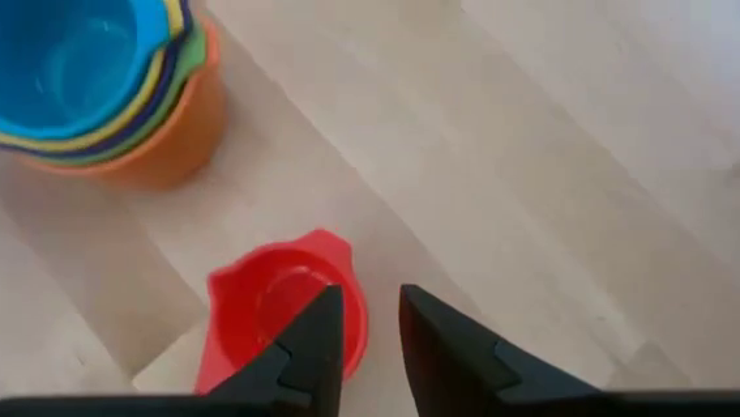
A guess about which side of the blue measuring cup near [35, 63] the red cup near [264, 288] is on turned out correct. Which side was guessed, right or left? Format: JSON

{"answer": "right"}

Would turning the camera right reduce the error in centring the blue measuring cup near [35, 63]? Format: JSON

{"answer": "no"}

